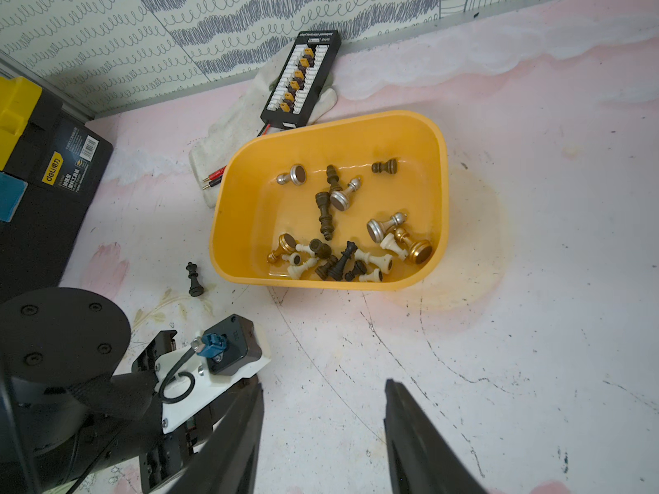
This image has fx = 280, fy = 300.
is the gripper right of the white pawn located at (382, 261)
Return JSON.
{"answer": false}

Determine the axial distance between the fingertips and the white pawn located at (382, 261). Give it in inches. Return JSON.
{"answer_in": 7.1}

